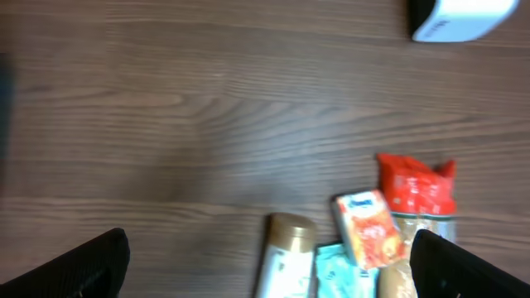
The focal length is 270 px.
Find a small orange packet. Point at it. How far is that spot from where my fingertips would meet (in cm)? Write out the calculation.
Where the fingertips would meet: at (263, 244), depth ≈ 9.5 cm
Small orange packet: at (367, 227), depth ≈ 28.2 cm
Ahead = object depth - fingertip depth = 28.2 - 9.5 = 18.7 cm
Right of the fingertips ≈ 10.8 cm
Down from the fingertips ≈ 4.8 cm
Total distance = sqrt(ahead^2 + right^2 + down^2) = sqrt(18.7^2 + 10.8^2 + 4.8^2) = 22.1 cm
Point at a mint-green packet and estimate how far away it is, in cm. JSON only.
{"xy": [346, 281], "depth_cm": 28.7}
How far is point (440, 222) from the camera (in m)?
0.287
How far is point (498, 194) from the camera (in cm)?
33.8
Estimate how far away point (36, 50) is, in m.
0.299
